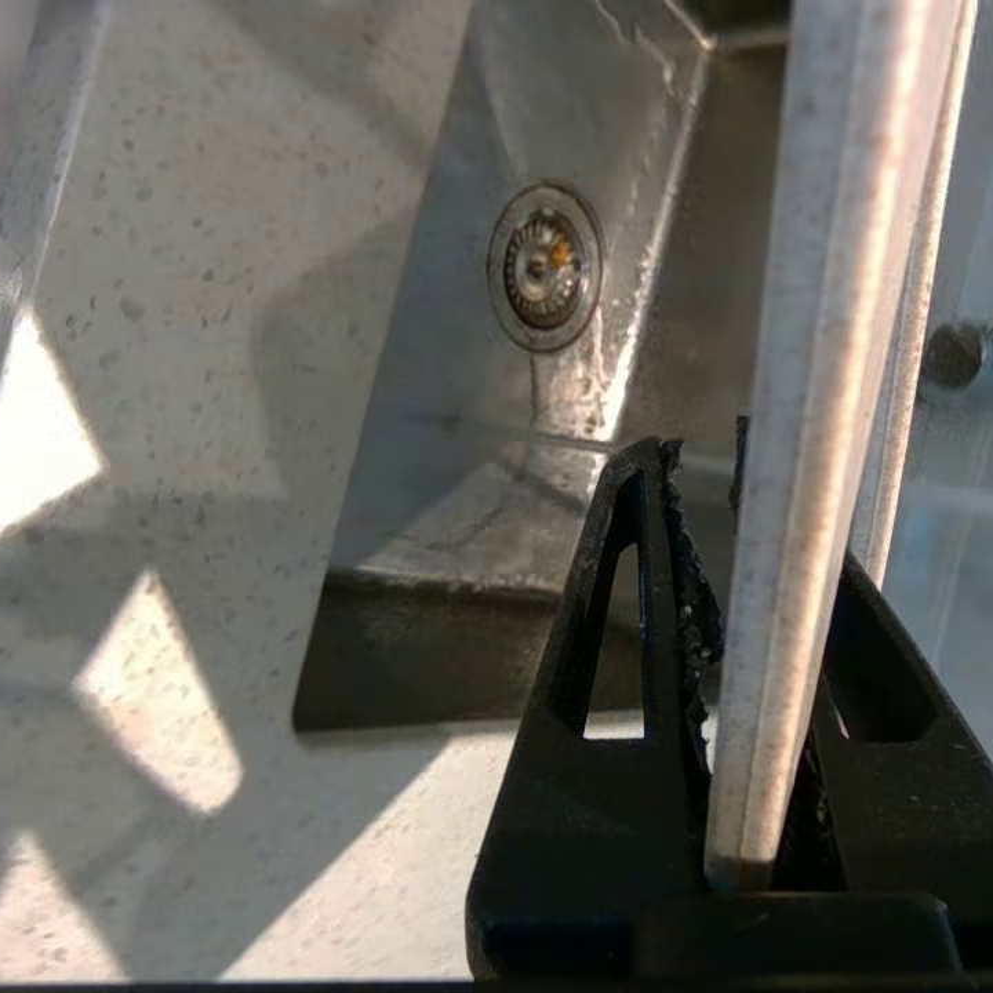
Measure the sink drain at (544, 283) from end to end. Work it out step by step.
Real span ≈ 11.5 cm
Edges: (544, 184), (544, 350)
Span in the image = 350 - 184 = 166 px
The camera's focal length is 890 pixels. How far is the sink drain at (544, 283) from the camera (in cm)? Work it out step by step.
Depth = focal length × real span / span in the image = 890 × 11.5 / 166 = 61.7 cm
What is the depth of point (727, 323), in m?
0.68
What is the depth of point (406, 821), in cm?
32.7
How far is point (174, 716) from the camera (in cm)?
24.7
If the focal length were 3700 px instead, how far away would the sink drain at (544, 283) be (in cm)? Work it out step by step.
Depth = focal length × real span / span in the image = 3700 × 11.5 / 166 = 256.3 cm
